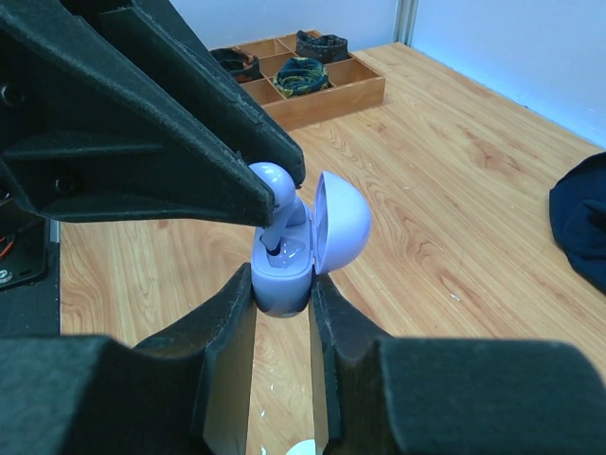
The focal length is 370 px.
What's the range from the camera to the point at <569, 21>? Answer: 529 millimeters
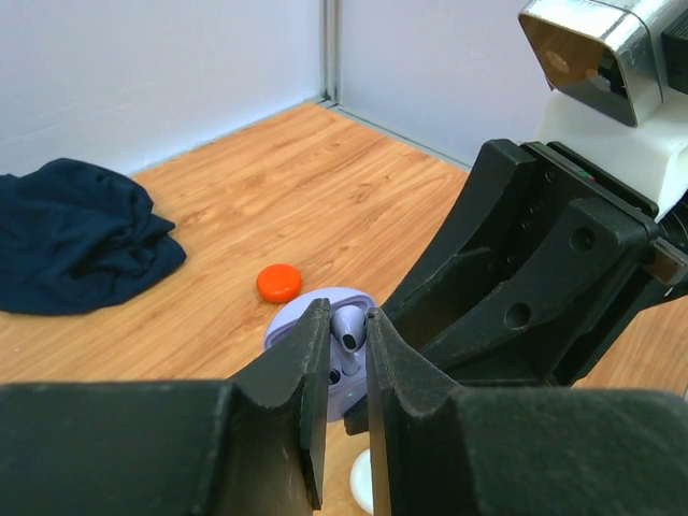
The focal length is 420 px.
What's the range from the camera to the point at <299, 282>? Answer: 457 millimeters
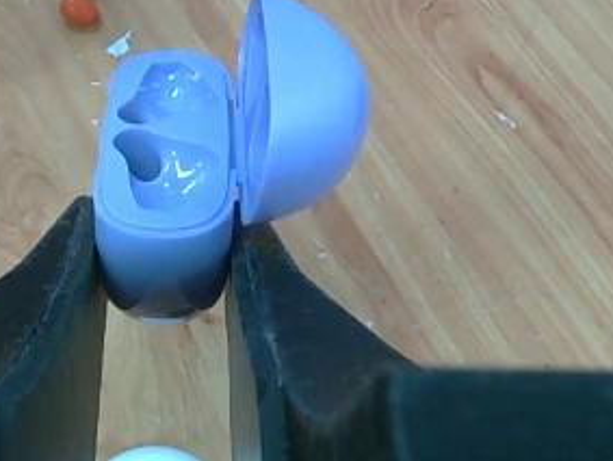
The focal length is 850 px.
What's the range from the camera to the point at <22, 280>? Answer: 104 millimeters
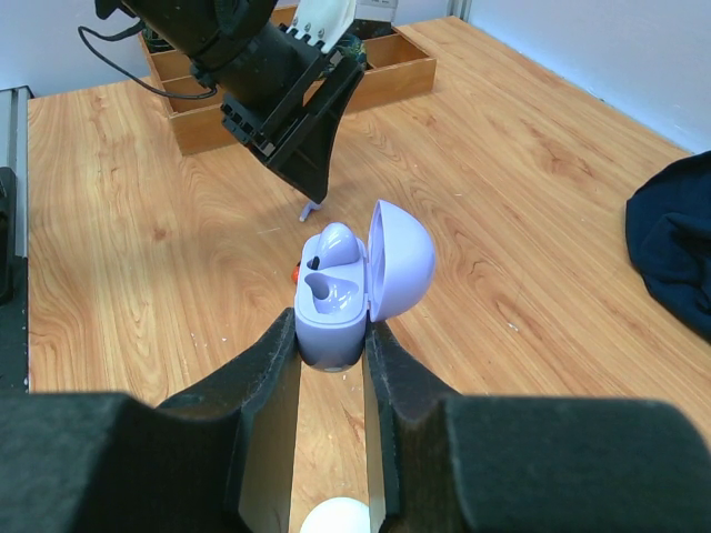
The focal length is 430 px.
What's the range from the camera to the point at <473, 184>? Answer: 468 millimeters
